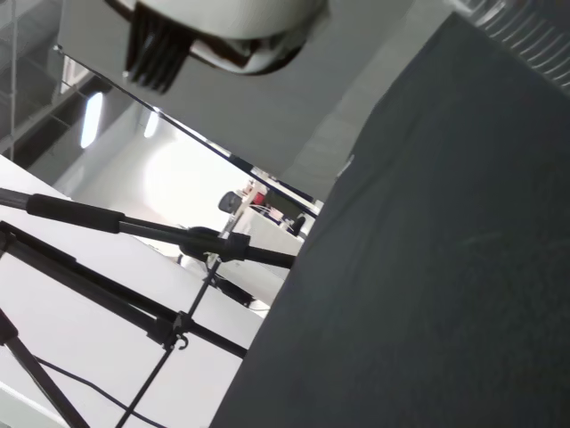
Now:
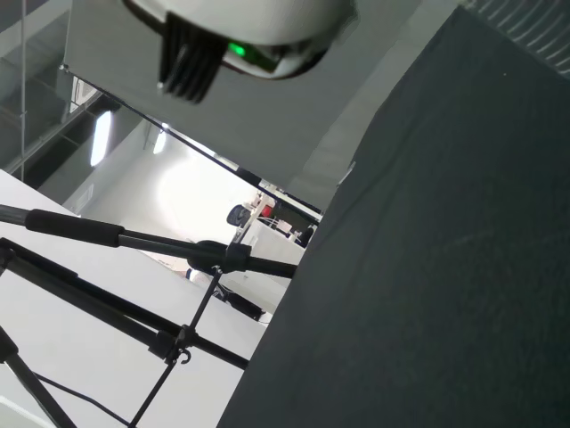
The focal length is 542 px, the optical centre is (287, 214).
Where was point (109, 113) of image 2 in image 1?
[100, 95]
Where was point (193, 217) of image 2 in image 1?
[184, 202]
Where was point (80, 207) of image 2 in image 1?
[70, 189]
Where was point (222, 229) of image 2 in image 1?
[212, 215]
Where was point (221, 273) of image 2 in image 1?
[220, 262]
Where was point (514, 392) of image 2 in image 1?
[520, 388]
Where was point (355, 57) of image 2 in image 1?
[353, 48]
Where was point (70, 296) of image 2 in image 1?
[69, 281]
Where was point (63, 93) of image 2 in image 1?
[54, 72]
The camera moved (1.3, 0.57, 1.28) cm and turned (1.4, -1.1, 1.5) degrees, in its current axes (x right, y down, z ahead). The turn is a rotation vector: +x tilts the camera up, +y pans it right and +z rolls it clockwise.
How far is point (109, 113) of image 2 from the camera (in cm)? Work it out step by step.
Same point in image 1: (100, 95)
Lens distortion: small
With the camera's turn undone = (100, 95) rotated by (-1.4, 1.1, -1.5) degrees = (110, 114)
Parallax in x = 110 - 109 = 1 px, too small to triangulate
Estimated depth ≈ 741.6 cm
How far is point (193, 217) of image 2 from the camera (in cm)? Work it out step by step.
Same point in image 1: (184, 202)
Lens distortion: small
With the camera's turn undone = (184, 202) rotated by (-1.4, 1.1, -1.5) degrees = (195, 218)
Parallax in x = 195 - 193 = 2 px, too small to triangulate
Estimated depth ≈ 728.4 cm
